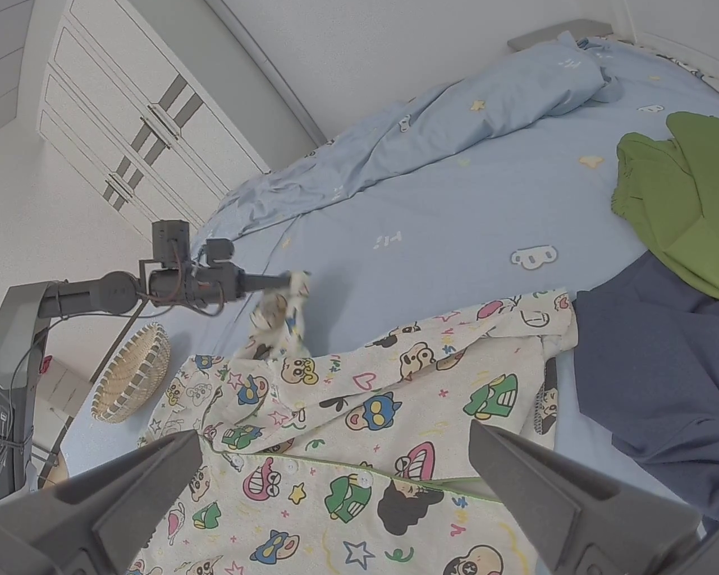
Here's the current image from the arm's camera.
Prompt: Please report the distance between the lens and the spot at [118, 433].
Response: The camera is 20 in from the spot at [118, 433].

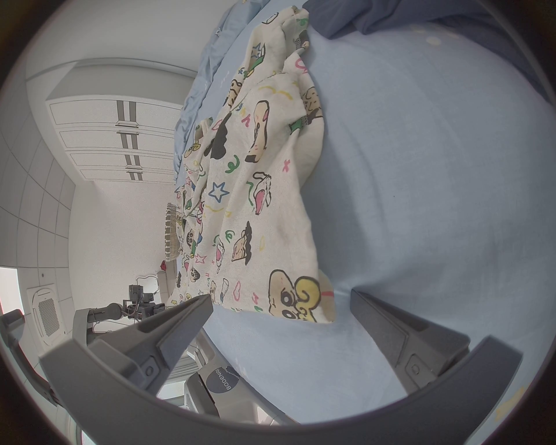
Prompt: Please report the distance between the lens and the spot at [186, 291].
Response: The camera is 12 in from the spot at [186, 291].

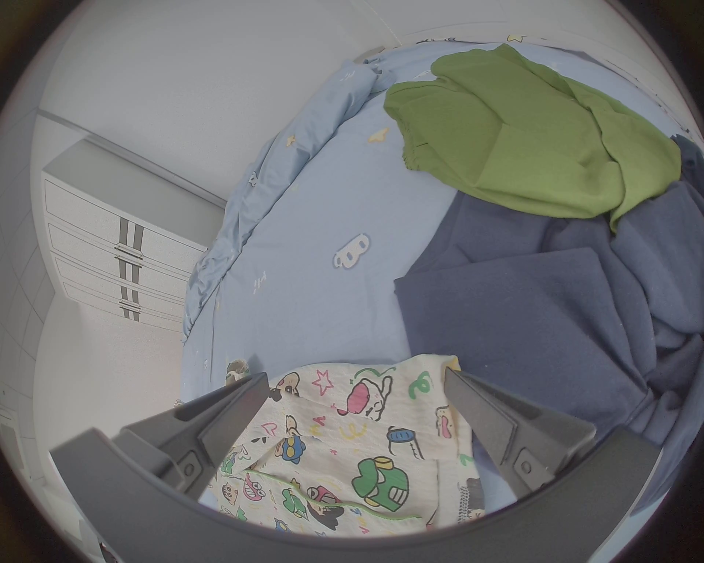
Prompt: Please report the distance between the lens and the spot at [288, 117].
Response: The camera is 40 in from the spot at [288, 117].

